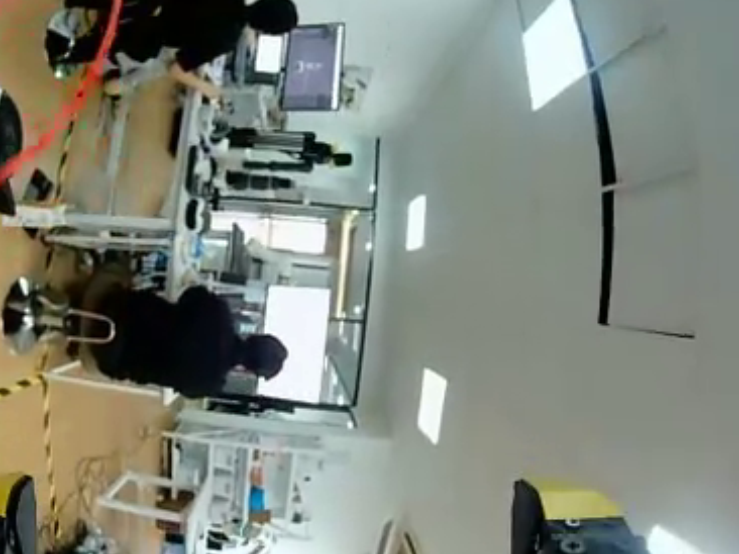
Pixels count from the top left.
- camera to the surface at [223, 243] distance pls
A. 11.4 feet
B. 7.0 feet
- A. 11.4 feet
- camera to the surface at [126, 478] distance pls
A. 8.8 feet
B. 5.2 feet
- A. 8.8 feet
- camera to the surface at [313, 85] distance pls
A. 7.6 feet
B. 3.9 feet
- A. 7.6 feet
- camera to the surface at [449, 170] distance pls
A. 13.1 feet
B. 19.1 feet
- A. 13.1 feet
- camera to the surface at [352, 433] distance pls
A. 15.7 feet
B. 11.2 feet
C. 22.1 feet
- A. 15.7 feet
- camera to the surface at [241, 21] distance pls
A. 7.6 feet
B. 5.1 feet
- B. 5.1 feet
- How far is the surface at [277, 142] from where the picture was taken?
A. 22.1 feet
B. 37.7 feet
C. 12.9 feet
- C. 12.9 feet
